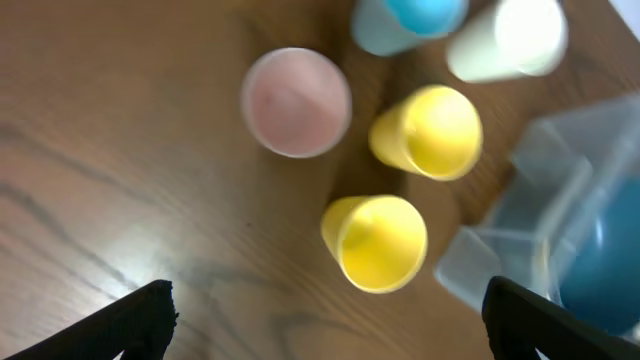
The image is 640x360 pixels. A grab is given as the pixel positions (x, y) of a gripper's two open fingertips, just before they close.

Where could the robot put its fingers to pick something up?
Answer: [[417, 84], [426, 184]]

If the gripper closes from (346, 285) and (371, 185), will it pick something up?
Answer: Yes

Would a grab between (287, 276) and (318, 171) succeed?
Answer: No

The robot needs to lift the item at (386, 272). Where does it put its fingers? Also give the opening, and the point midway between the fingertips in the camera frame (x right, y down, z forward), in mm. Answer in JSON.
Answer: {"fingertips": [[345, 283], [393, 191]], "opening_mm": 90, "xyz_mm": [41, 50, 283]}

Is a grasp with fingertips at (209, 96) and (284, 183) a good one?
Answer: No

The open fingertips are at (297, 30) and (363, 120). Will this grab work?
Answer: No

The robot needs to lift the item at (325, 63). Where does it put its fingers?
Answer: [[257, 59], [326, 154]]

